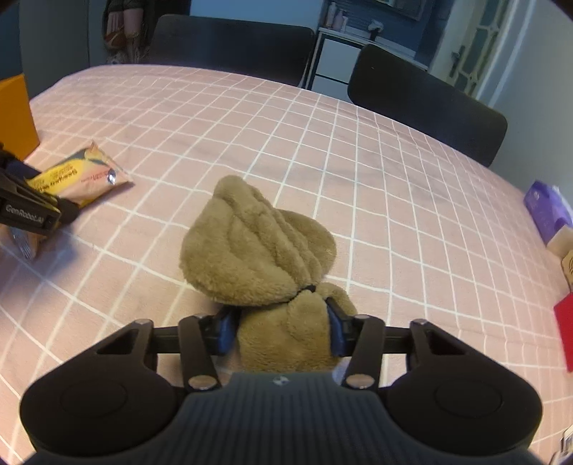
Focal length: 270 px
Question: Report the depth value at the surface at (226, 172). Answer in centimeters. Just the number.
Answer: 26.5

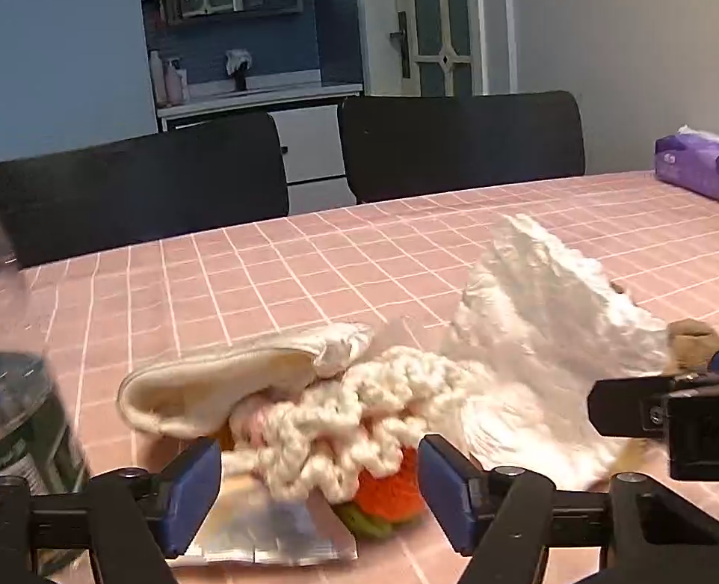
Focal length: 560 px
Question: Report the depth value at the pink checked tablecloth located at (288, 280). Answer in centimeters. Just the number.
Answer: 51.6

